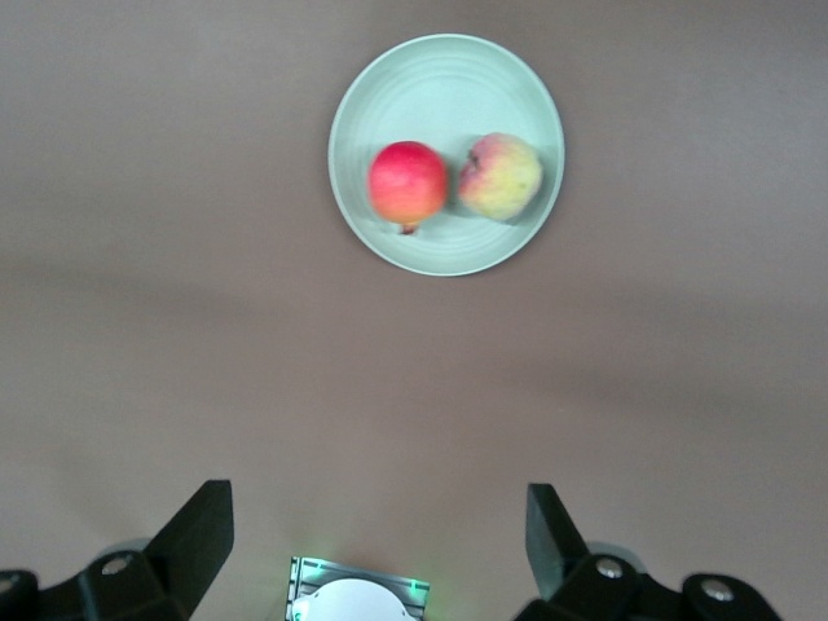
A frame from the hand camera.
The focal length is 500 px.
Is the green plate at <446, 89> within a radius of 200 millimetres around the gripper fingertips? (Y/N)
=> N
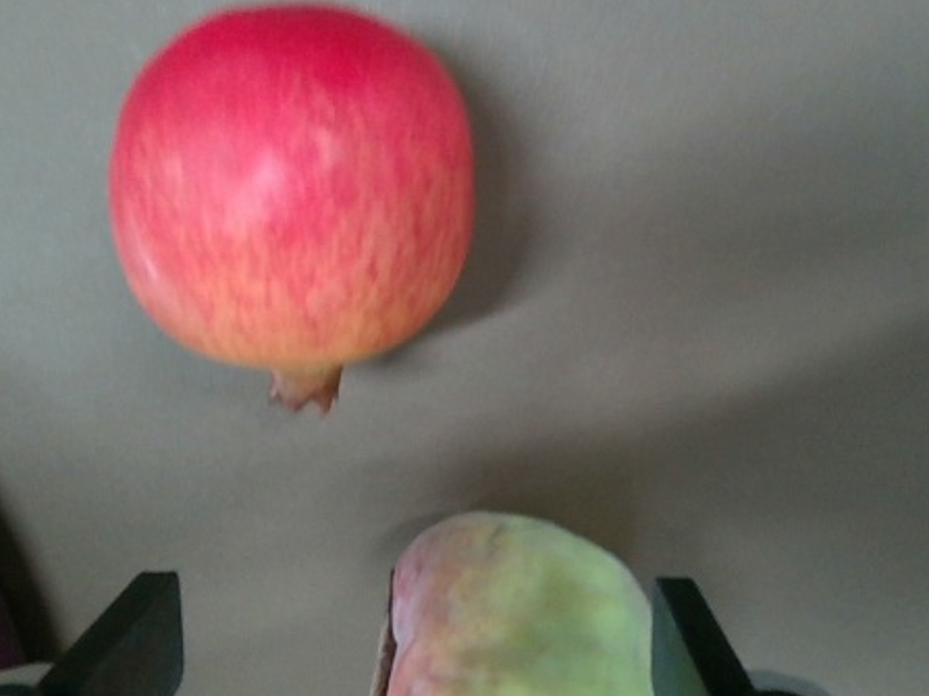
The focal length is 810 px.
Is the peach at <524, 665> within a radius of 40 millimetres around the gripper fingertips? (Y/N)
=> Y
